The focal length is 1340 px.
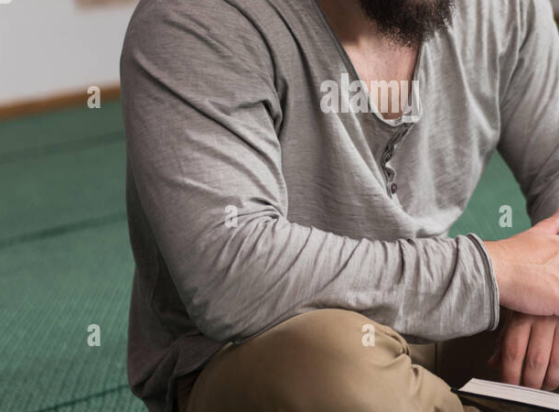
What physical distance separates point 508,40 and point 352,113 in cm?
31

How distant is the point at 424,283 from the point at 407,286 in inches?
0.8

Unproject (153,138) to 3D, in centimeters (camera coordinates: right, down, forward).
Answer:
(-15, -8, 160)

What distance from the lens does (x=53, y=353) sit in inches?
106

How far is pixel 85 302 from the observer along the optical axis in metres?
3.05

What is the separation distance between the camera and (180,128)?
1.59 meters

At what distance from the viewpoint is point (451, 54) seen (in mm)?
1843

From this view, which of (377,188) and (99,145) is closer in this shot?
(377,188)

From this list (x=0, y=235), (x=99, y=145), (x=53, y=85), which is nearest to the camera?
(x=0, y=235)

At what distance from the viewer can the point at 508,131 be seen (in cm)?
197

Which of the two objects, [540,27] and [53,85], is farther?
[53,85]

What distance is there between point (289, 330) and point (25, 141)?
4.13 metres

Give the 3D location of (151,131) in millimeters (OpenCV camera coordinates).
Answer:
(-151, -89, 1604)

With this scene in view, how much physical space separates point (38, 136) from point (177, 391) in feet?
12.9

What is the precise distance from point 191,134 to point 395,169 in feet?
1.13

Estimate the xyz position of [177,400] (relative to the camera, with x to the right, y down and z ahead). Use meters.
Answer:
(-0.13, 0.25, 1.74)

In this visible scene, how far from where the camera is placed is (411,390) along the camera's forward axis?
1528 millimetres

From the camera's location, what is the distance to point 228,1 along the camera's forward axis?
1664 mm

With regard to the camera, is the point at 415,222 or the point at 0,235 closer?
the point at 415,222

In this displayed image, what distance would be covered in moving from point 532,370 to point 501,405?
0.18 metres

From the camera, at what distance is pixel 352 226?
1753 mm

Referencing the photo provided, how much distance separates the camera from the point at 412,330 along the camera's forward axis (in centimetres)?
159

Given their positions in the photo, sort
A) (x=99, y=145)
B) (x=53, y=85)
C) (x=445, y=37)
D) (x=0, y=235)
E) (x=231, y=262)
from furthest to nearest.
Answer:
(x=53, y=85), (x=99, y=145), (x=0, y=235), (x=445, y=37), (x=231, y=262)
